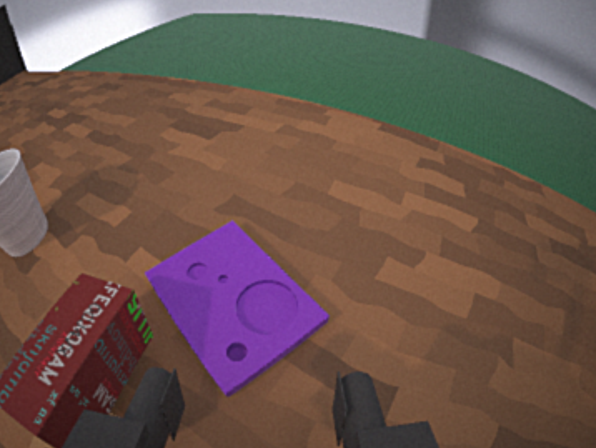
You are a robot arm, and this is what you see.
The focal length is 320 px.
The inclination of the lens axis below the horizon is 47 deg.
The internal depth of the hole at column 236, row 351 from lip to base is 0.009m.
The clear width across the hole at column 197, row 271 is 0.015m.
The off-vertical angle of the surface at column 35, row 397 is 78 deg.
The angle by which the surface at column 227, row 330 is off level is 0 deg.
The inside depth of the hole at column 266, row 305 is 0.004m.
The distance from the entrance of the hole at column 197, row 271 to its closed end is 0.003m.
